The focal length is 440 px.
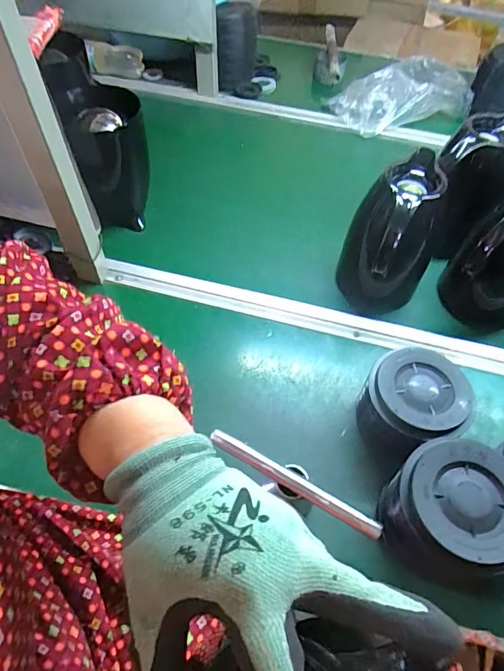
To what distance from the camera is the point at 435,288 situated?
68.8cm

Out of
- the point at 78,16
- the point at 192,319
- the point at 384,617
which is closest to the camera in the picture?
the point at 384,617

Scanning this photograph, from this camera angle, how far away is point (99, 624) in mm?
349

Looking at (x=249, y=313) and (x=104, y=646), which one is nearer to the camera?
(x=104, y=646)

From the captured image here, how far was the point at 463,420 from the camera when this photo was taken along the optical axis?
489 millimetres

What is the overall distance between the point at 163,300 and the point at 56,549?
1.266 feet

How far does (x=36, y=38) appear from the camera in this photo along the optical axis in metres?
0.443

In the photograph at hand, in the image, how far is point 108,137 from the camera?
0.624 meters

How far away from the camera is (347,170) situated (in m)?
0.907

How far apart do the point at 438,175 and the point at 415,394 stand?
279 mm

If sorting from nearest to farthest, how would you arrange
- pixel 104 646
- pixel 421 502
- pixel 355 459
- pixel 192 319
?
pixel 104 646
pixel 421 502
pixel 355 459
pixel 192 319

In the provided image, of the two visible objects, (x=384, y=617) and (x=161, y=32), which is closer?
(x=384, y=617)

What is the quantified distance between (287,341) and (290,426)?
5.06 inches

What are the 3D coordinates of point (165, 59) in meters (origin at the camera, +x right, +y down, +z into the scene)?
(-0.204, -0.649, 1.031)

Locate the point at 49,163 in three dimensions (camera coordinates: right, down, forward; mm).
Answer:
(-245, -209, 531)

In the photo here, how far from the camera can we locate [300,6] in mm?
1641

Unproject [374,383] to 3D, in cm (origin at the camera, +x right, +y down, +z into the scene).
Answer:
(14.6, 5.7, 52.7)

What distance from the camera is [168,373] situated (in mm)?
293

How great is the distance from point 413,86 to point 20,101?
80.7cm

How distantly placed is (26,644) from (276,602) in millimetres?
171

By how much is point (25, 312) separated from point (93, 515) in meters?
0.239

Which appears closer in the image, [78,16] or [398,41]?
[78,16]

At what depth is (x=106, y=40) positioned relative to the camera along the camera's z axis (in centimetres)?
101.2
